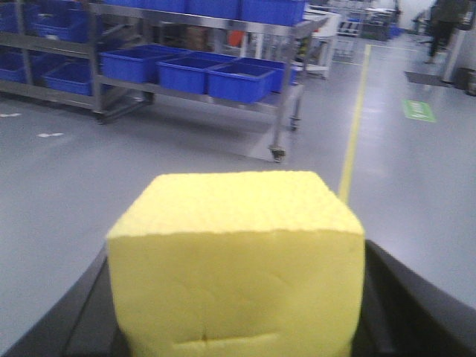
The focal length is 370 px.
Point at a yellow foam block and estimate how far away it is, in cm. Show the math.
Location: (240, 264)
Edge pixels: (109, 264), (363, 264)
Size in pixels = 363 − 109 = 254 px
Actual size ≈ 5.6 cm
Depth = focal length × actual size / size in pixels = 370 × 5.6 / 254 = 8.2 cm
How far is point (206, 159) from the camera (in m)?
2.416
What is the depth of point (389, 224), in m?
1.889
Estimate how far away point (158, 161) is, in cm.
235.1
